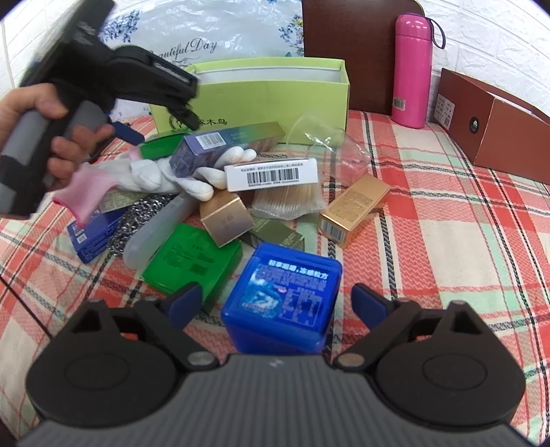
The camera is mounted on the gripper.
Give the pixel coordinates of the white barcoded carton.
(272,175)
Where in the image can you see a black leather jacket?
I can't spot any black leather jacket.
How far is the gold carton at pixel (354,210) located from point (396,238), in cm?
Roughly 5.1cm
